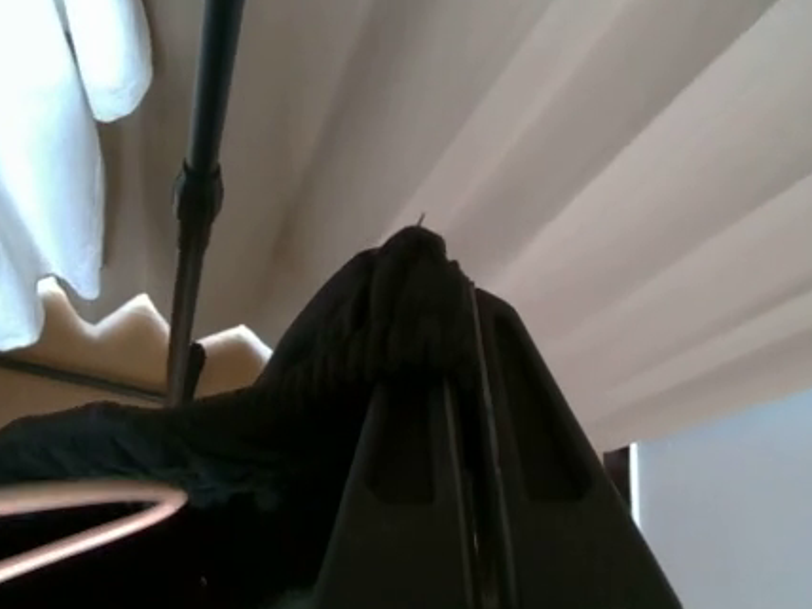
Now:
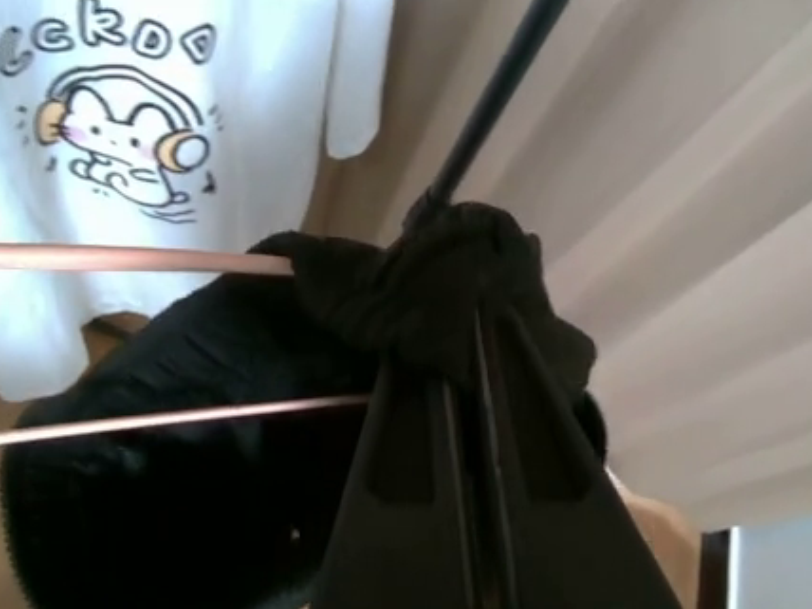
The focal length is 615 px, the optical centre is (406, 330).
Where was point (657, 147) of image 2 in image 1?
[481, 70]
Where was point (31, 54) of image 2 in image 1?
out of view
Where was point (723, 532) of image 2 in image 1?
[623, 449]
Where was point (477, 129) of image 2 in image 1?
[210, 78]
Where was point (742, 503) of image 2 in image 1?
[639, 419]
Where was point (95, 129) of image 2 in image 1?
out of view
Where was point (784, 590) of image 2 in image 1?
[682, 498]
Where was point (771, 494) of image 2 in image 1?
[663, 408]
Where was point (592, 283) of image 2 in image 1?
[451, 226]
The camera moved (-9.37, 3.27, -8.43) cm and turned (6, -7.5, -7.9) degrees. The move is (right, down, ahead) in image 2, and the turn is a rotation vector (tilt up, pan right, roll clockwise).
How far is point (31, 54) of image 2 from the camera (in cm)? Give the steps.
Match in image 1: out of view, so can't triangulate
Depth ≈ 46.4 cm
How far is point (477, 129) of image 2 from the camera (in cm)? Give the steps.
Match in image 1: (210, 78)
Lens distortion: small
With the camera's turn undone = (210, 78) rotated by (-6, 7.5, 7.9) degrees = (330, 139)
Shift in x = 330 - 477 = -147 px
Pixels from centre = 330 - 406 = -76 px
Depth = (focal length · move right - pixels from centre · move ahead) / shift = (615 · (-9.37) - (-76) · (-8.43)) / (-147) = (-5762.55 - 640.68) / (-147) = -6403.23 / (-147) = 43.6 cm
